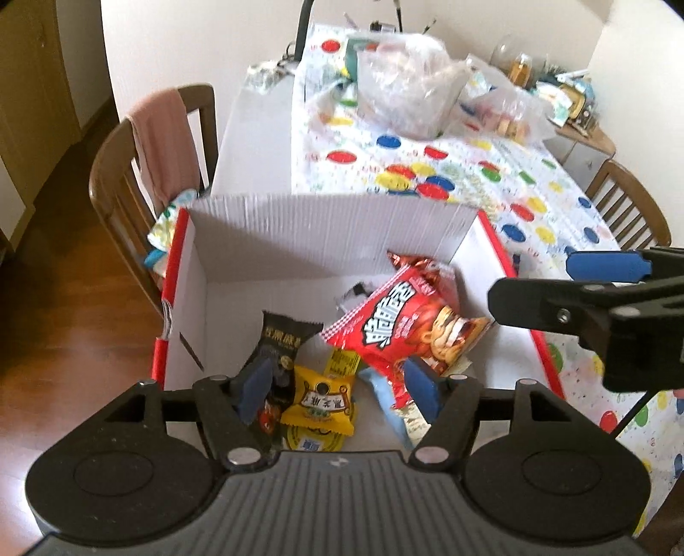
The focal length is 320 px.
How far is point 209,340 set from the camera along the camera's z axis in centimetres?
28.6

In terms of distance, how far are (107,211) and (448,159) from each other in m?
0.602

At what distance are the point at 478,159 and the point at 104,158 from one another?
2.261 feet

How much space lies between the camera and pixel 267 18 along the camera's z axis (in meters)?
0.660

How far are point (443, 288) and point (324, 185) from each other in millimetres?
236

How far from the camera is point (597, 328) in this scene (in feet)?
0.211

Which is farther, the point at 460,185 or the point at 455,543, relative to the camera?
the point at 460,185

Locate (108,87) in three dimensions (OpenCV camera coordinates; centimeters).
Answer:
(-211.3, -182.2, 193.3)

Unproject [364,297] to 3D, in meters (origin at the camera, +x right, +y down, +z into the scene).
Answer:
(0.027, 0.012, 0.325)

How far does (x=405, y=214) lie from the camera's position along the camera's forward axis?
28.9 centimetres

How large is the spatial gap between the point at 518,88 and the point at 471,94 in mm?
161

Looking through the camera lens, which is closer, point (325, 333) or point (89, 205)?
point (325, 333)

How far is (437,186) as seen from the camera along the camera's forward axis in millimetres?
479

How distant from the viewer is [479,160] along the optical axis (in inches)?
21.83

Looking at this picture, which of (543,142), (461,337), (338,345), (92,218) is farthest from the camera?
(92,218)

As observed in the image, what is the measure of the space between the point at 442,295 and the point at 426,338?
0.247ft

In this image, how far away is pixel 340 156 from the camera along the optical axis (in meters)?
0.486

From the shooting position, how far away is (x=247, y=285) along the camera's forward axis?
0.325 m

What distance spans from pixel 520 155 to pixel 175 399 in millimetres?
790

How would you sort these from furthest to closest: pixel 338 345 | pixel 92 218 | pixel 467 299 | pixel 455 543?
pixel 92 218 → pixel 467 299 → pixel 338 345 → pixel 455 543

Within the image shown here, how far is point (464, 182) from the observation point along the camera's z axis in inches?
19.65

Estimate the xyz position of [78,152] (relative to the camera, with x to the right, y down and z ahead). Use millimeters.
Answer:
(-1918, -981, 1615)

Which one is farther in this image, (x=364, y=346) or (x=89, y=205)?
(x=89, y=205)
